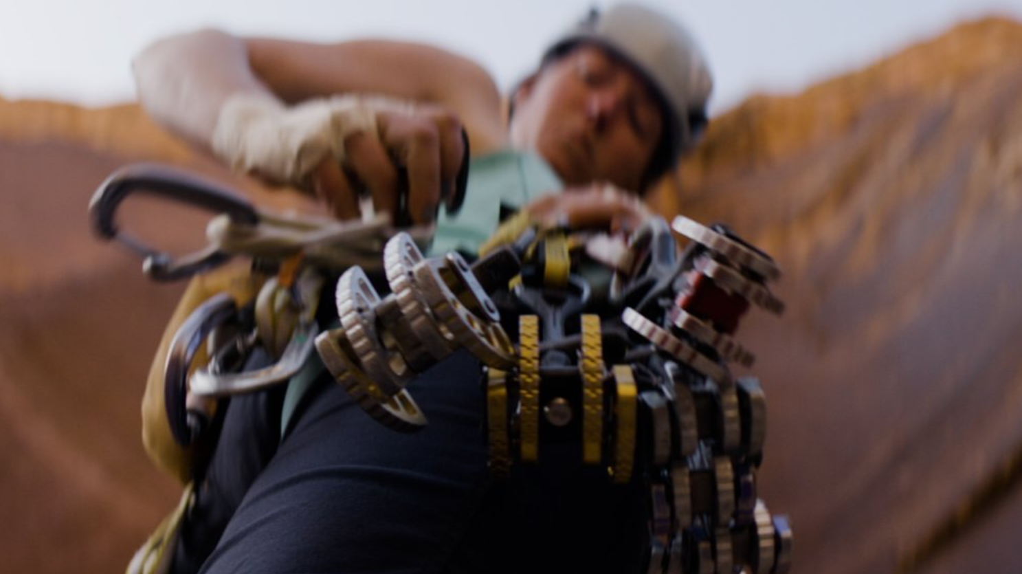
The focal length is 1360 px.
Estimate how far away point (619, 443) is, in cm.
66.4
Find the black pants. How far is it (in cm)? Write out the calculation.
Location: (417, 495)
Edges: (212, 477), (644, 511)
Apparent span = √((644 - 212)² + (511 - 477)²) = 433 px
Physical span ≈ 23.0 cm
Depth = focal length × physical span / apparent span = 1360 × 23.0 / 433 = 72.2 cm
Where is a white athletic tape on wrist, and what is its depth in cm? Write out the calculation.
Location: (293, 133)
Edges: (213, 145), (411, 108)
Apparent span = √((411 - 213)² + (145 - 108)²) = 201 px
Physical span ≈ 12.7 cm
Depth = focal length × physical span / apparent span = 1360 × 12.7 / 201 = 85.9 cm
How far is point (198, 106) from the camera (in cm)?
97.4
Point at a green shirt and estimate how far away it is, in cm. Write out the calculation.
Location: (462, 227)
Edges: (280, 421), (535, 155)
Apparent span = √((535 - 280)² + (421 - 155)²) = 368 px
Physical span ≈ 25.5 cm
Depth = focal length × physical span / apparent span = 1360 × 25.5 / 368 = 94.2 cm
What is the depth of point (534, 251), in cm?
76.2
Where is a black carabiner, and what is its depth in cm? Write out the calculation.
Location: (169, 190)
Edges: (93, 198), (255, 223)
Apparent span = √((255 - 93)² + (223 - 198)²) = 164 px
Physical span ≈ 9.6 cm
Depth = focal length × physical span / apparent span = 1360 × 9.6 / 164 = 79.6 cm
